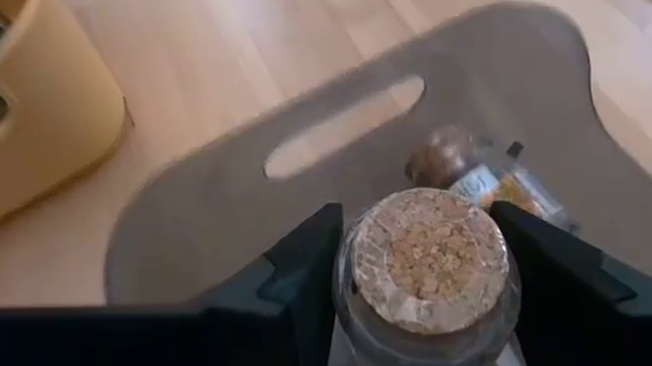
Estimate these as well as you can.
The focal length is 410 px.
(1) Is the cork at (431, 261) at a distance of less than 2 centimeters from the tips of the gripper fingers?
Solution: nope
